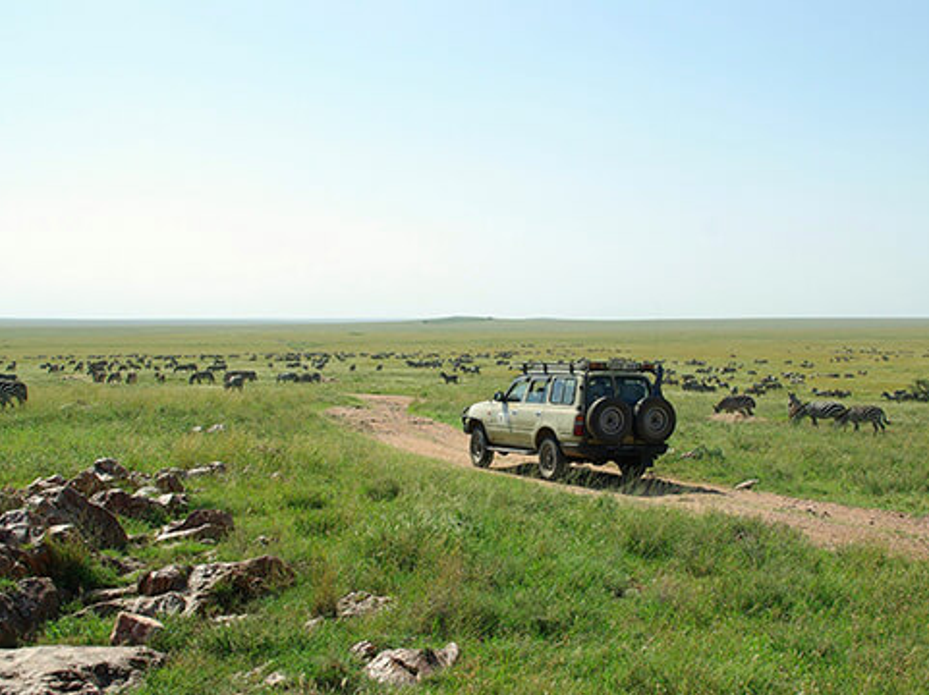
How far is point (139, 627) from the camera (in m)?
5.992
